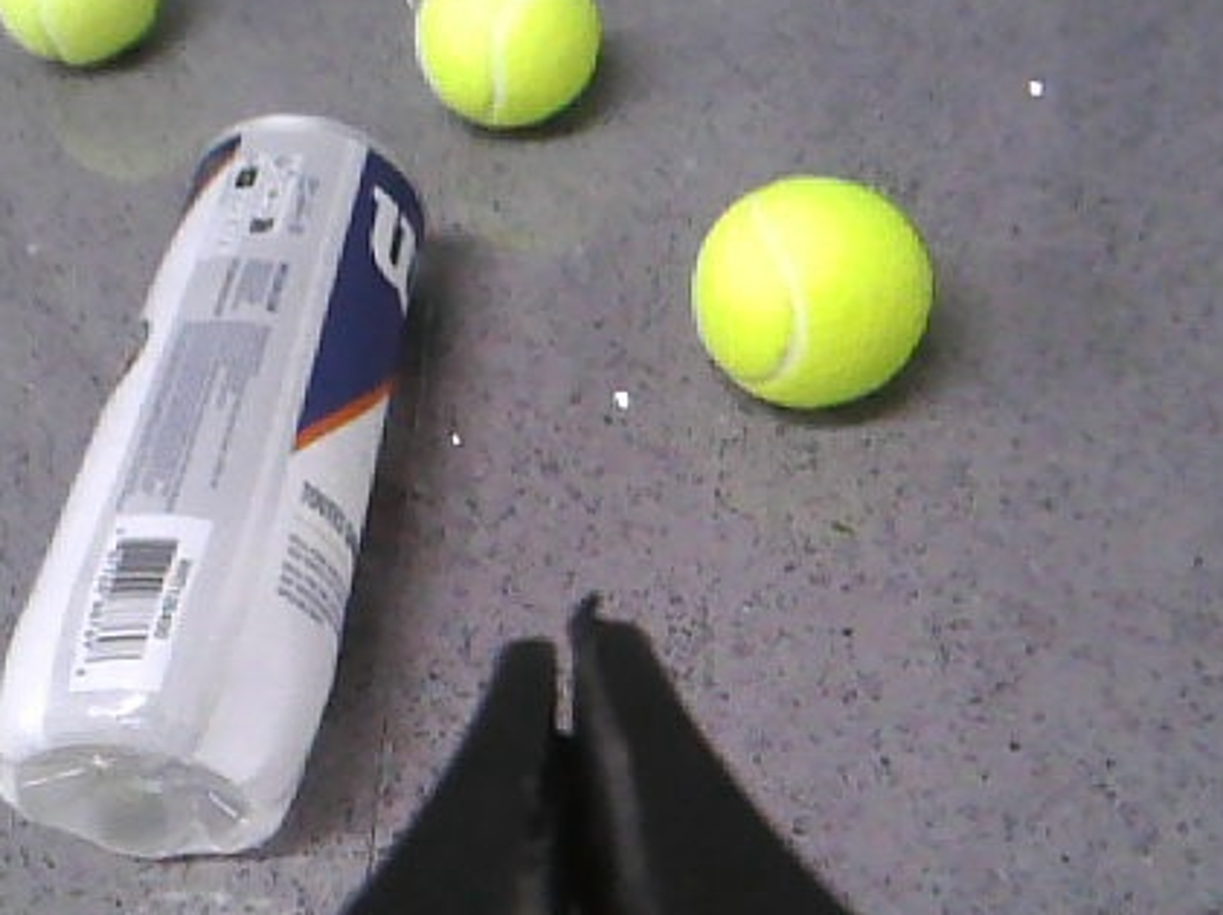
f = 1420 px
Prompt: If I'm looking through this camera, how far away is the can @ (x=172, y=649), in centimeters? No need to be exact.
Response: 31 cm

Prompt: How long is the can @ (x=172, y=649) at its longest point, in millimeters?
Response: 211 mm

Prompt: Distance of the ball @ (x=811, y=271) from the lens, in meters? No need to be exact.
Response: 0.38 m

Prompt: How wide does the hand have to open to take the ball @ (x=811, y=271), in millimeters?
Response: 65 mm

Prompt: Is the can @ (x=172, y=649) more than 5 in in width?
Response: no

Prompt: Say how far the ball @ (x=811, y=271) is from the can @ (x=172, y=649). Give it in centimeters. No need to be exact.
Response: 19 cm

